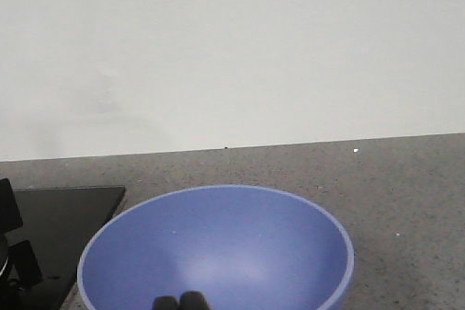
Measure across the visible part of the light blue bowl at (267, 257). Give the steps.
True size ~ 14.2 cm
Opposite edges: (83, 252), (343, 298)
Apparent size = sqrt((343 - 83)**2 + (298 - 252)**2) = 264 px
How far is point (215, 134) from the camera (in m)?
0.570
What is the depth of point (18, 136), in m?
0.608
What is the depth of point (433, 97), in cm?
51.1
